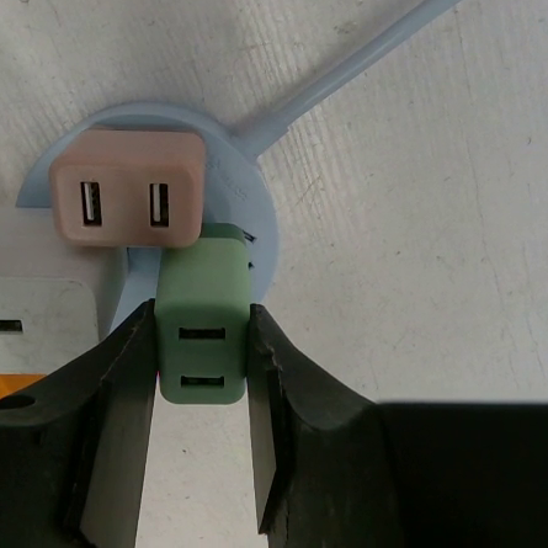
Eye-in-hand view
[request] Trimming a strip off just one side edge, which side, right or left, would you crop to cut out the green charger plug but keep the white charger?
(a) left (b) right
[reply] b
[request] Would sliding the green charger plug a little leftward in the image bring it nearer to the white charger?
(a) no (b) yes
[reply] b
